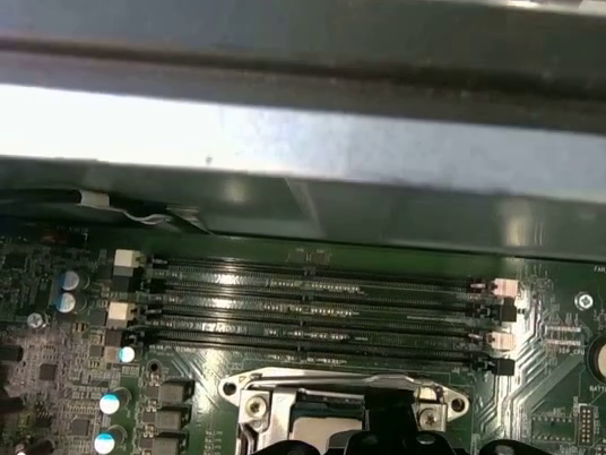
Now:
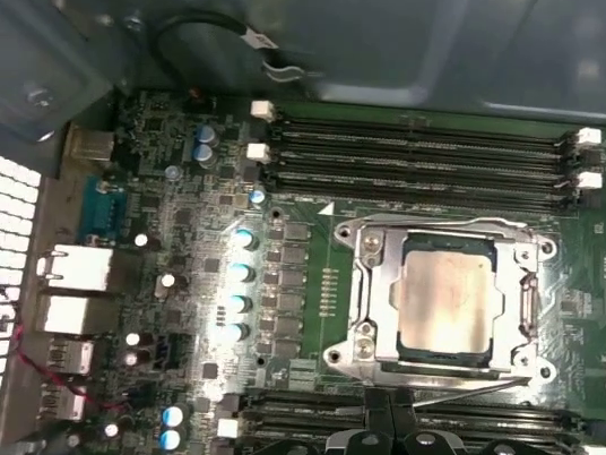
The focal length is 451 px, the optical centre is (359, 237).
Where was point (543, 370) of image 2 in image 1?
out of view
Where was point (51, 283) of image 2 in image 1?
out of view
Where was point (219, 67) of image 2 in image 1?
[75, 212]
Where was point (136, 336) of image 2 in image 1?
out of view
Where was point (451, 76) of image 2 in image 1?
[339, 229]
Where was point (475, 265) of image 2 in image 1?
hidden
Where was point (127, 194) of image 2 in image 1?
out of view
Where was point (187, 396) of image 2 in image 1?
out of view
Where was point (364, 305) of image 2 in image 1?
out of view
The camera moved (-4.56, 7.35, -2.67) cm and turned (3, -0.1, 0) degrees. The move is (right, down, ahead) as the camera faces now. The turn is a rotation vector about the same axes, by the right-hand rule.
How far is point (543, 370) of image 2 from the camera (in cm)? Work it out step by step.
Match in image 1: out of view, so can't triangulate
Depth ≈ 20.0 cm
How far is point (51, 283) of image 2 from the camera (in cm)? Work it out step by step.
Match in image 1: out of view, so can't triangulate
Depth ≈ 17.0 cm
